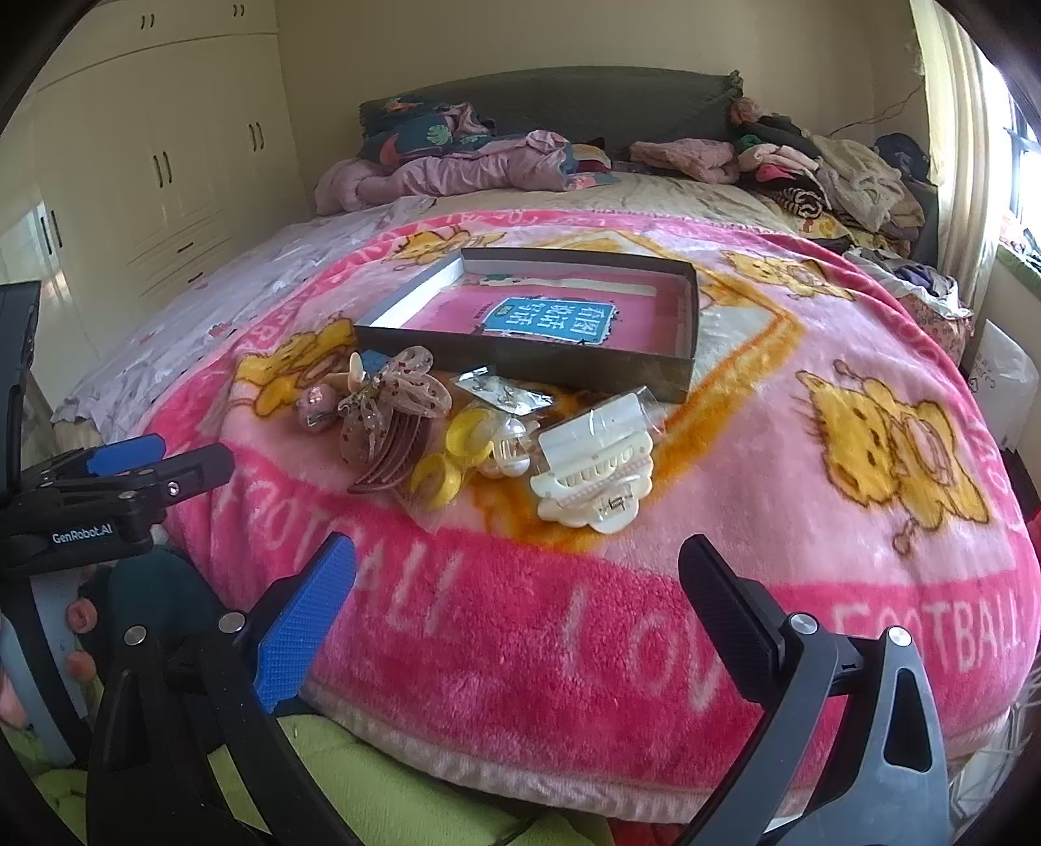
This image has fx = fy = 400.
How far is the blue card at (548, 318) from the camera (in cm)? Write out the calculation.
Real size ≈ 12.3 cm
Endpoints: (491, 312), (610, 325)
Size in pixels = √((610 − 491)² + (325 − 312)²) = 120 px
Distance from the camera = focal length × real size / size in pixels = 400 × 12.3 / 120 = 41.0 cm
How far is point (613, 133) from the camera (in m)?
1.579
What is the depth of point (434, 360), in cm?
33.7
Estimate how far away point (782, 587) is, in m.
0.166
